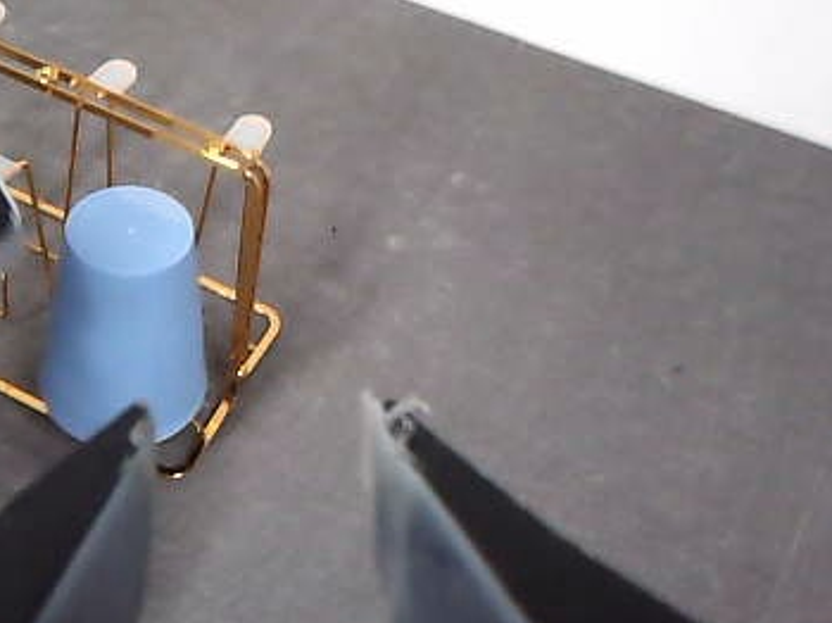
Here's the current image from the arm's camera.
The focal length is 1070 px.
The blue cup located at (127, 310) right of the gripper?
No
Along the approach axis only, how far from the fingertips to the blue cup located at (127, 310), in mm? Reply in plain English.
Depth-wise, along the approach, the blue cup located at (127, 310) lies in front of the fingers by 292 mm.
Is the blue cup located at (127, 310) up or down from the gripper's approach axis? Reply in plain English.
To aim directly at the blue cup located at (127, 310), the end effector must shift, in its own frame, down.
